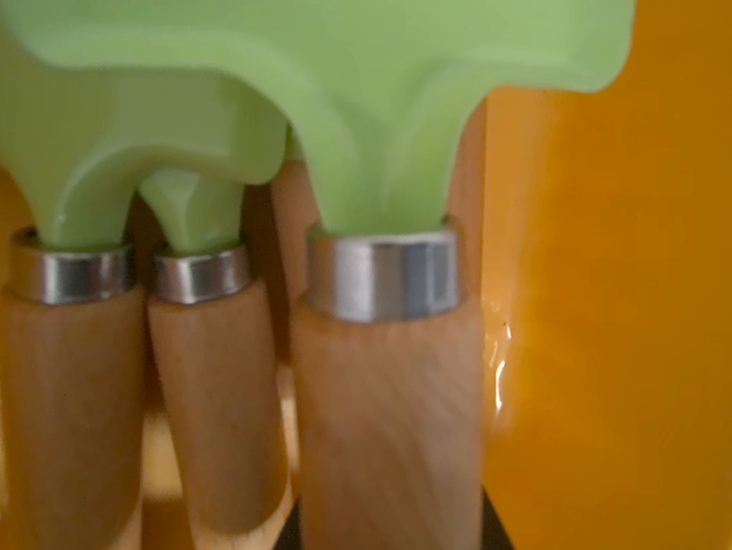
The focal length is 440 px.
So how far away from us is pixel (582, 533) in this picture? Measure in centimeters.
11.9
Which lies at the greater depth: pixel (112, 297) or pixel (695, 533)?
pixel (695, 533)
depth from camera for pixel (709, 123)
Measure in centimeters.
8.0
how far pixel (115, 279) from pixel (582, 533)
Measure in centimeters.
12.3
